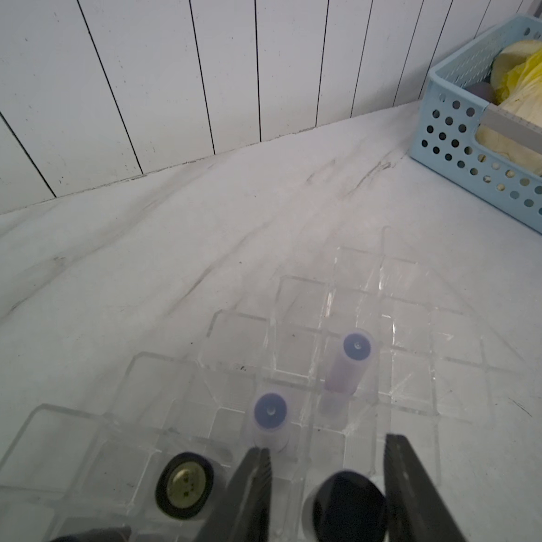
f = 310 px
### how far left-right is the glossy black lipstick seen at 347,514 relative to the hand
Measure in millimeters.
right 9

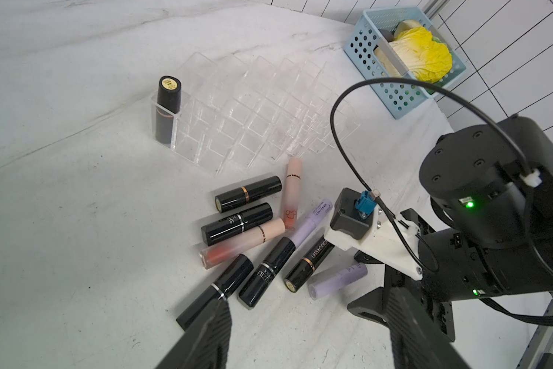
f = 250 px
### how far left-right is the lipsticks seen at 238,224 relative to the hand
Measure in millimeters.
left 60

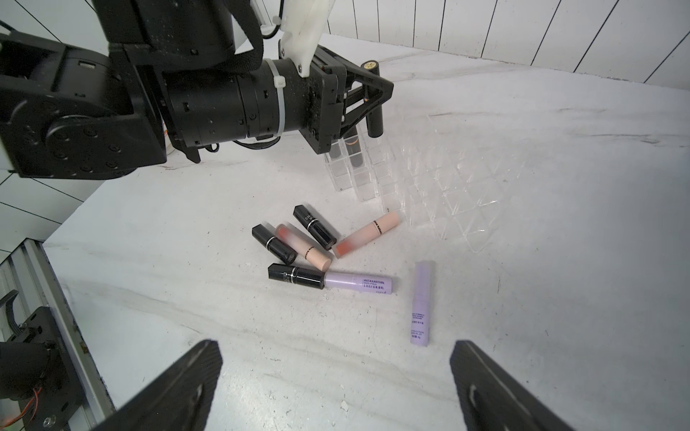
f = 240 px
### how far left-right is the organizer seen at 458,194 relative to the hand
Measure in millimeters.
right 160

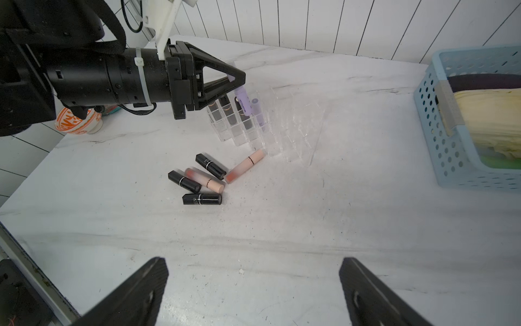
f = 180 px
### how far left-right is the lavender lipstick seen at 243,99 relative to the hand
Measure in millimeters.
left 19

